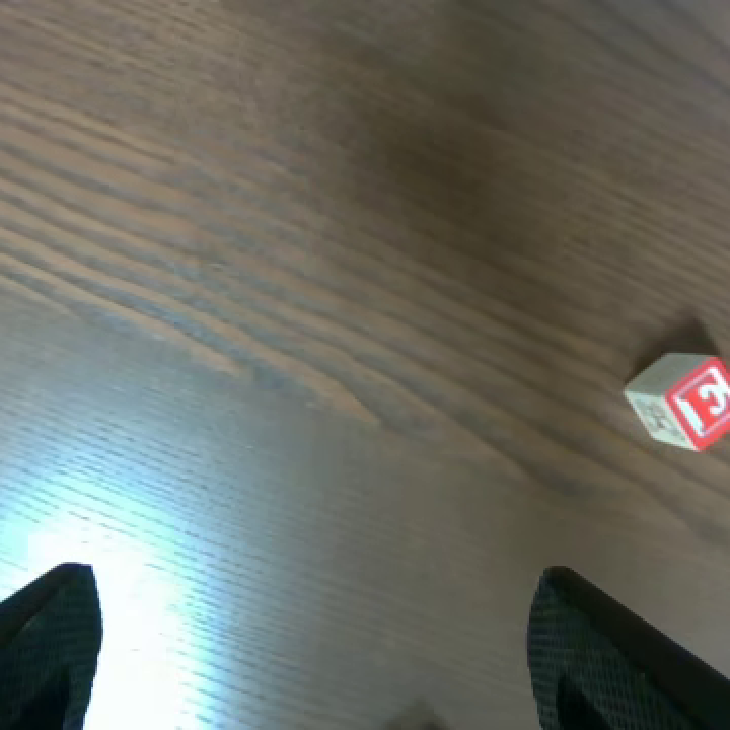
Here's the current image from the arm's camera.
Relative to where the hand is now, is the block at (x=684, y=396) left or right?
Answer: Right
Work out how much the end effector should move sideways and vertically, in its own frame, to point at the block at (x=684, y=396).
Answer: Right 15.6 cm / down 5.9 cm
